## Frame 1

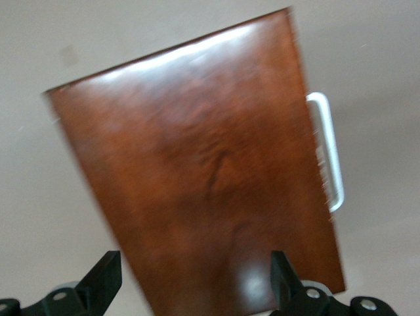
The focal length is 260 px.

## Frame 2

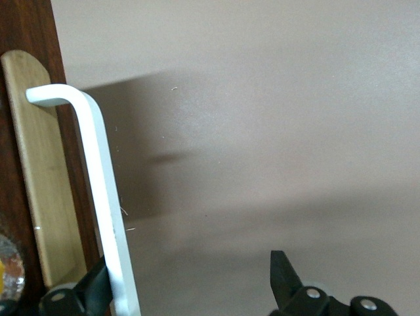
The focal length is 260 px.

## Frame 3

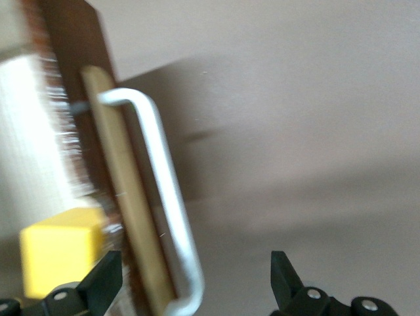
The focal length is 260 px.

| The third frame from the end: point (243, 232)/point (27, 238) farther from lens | point (27, 238) |
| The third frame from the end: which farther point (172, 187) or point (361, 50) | point (361, 50) |
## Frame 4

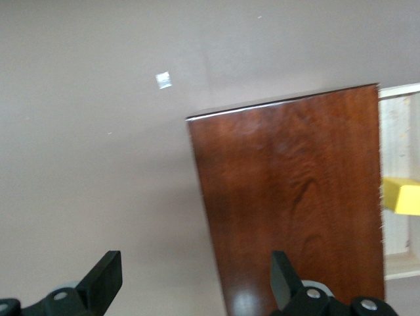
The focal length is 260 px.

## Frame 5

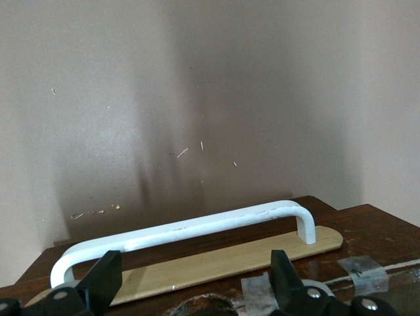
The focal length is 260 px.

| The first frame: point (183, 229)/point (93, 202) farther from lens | point (93, 202) |
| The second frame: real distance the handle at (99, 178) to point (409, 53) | 321 mm |
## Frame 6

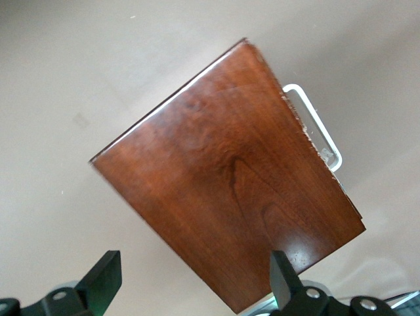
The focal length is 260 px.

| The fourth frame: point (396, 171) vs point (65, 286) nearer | point (396, 171) |
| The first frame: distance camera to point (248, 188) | 284 mm |
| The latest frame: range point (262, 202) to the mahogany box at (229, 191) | 52 mm |
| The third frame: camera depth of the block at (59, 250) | 166 mm |
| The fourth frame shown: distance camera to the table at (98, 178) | 583 mm |
